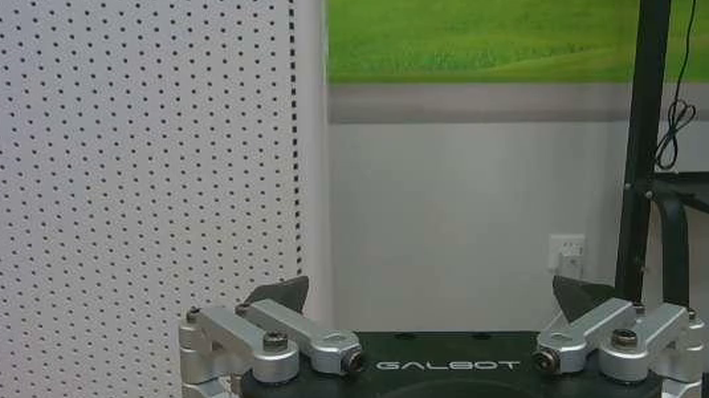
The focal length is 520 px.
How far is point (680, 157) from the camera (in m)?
1.176
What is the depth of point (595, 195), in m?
1.176
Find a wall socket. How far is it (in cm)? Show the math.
Position in the image: (566, 255)
Endpoints: (549, 256), (585, 256)
Size in the image = 585 − 549 = 36 px
Actual size ≈ 8.1 cm
Distance = focal length × actual size / size in the image = 520 × 8.1 / 36 = 117.0 cm
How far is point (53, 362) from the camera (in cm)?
59.3
